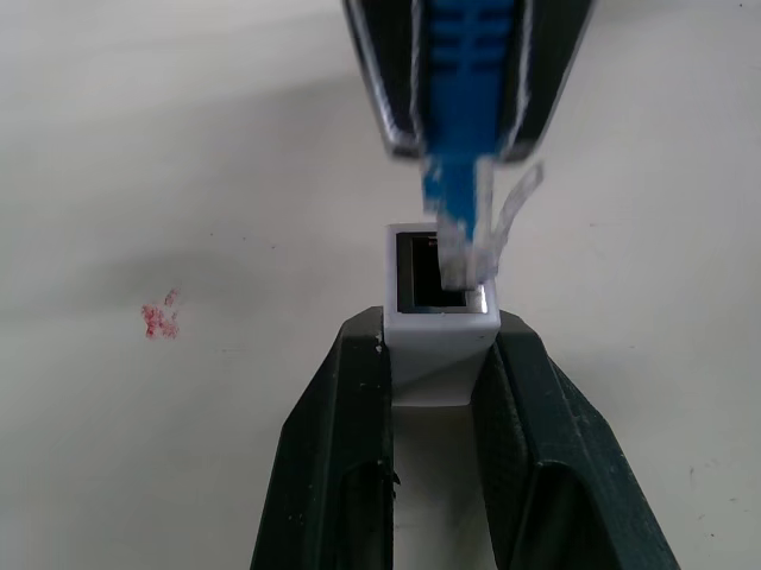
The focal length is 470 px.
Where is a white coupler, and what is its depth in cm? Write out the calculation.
Position in the image: (435, 355)
Opposite edges: (384, 314), (498, 314)
Size in the image = 498 - 384 = 114 px
True size: about 1.8 cm
Distance = focal length * true size / size in the image = 470 * 1.8 / 114 = 7.4 cm
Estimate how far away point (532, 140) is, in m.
0.060
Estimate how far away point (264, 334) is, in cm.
11.0
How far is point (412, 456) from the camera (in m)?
0.089
